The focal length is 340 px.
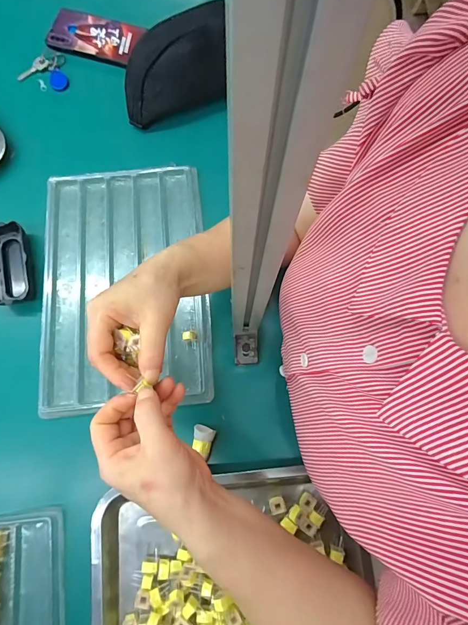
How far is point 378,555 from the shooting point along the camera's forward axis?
23.8 centimetres

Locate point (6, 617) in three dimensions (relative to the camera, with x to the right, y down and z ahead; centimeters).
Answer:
(-23.5, 31.5, 34.9)

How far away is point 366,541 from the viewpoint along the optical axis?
0.810ft

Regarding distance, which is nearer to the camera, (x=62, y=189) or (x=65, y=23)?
(x=62, y=189)

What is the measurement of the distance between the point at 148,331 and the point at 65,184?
330 millimetres

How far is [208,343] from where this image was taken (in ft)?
1.373

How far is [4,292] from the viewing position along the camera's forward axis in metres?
0.436

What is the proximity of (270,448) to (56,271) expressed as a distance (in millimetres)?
361

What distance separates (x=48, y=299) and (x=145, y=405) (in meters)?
0.267

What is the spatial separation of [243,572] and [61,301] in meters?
0.370

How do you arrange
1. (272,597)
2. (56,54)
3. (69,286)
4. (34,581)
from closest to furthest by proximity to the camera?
1. (272,597)
2. (34,581)
3. (69,286)
4. (56,54)

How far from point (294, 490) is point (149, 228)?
1.236ft

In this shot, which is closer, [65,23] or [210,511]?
[210,511]

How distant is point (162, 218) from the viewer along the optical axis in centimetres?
47.1

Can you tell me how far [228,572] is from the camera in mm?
233

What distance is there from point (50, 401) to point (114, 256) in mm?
199

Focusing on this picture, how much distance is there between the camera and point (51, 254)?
46.2cm

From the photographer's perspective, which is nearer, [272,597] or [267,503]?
[272,597]

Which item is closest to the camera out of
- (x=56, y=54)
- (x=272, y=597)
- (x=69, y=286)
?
(x=272, y=597)

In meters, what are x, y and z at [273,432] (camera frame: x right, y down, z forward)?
(0.046, 0.142, 0.405)

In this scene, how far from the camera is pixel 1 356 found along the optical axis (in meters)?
0.573

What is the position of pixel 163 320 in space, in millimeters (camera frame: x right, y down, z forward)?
(-58, 6, 279)

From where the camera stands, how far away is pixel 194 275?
0.323m
